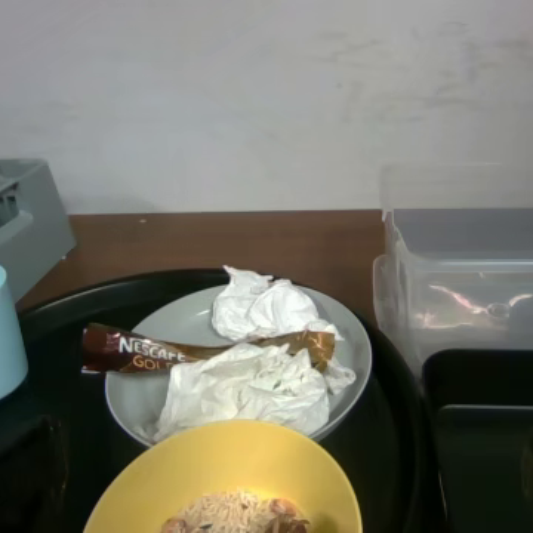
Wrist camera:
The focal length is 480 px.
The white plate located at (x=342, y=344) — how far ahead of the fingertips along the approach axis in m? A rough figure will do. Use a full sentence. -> Along the gripper's pointing direction, the white plate located at (x=342, y=344) lies ahead of the fingertips by 0.24 m.
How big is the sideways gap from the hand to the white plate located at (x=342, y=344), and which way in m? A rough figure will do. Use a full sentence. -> For the fingers to line up with the white plate located at (x=342, y=344), the hand should shift 0.04 m right.
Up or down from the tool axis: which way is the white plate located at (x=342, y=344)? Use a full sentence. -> For pointing at the white plate located at (x=342, y=344), the required vertical shift in the end effector's frame is down.
